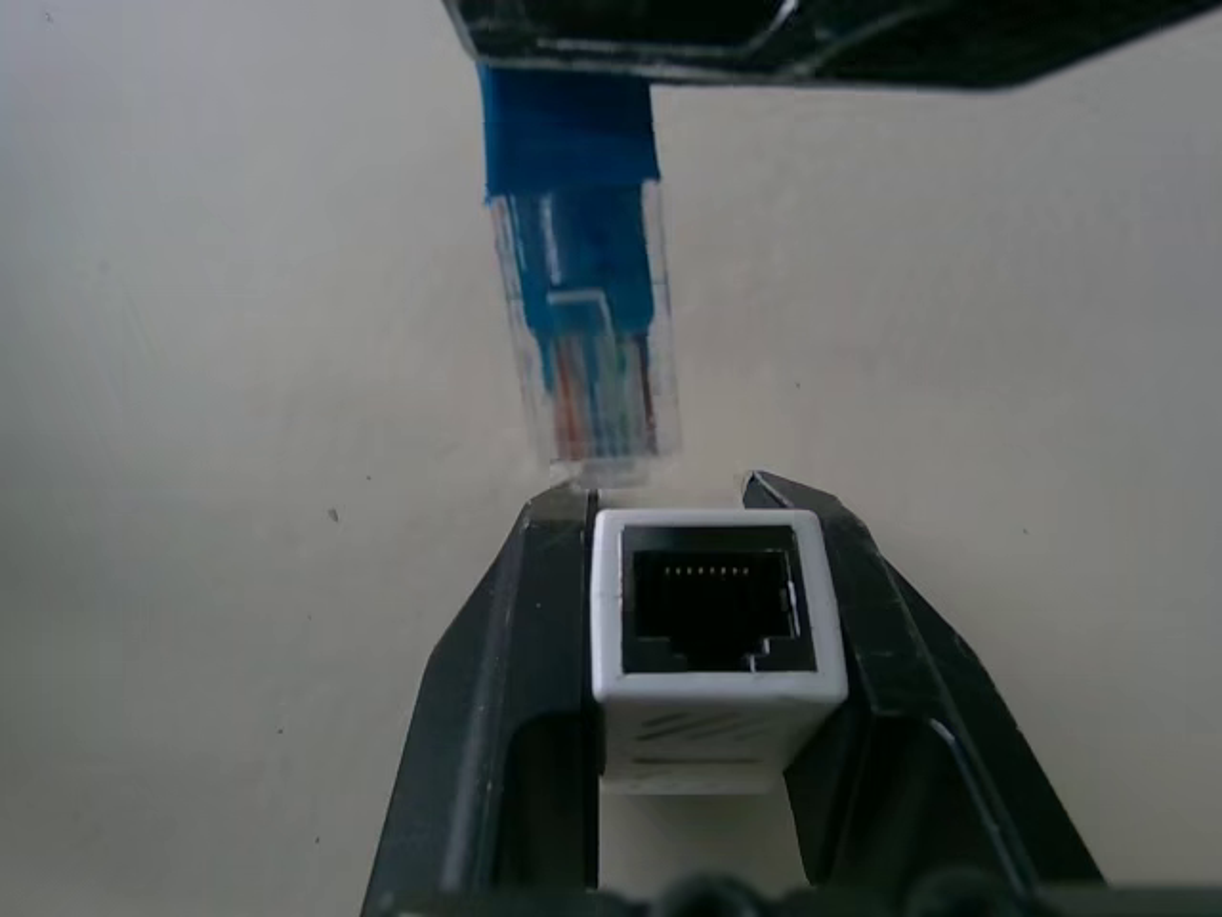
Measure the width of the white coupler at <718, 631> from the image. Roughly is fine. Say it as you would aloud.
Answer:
twenty-one millimetres
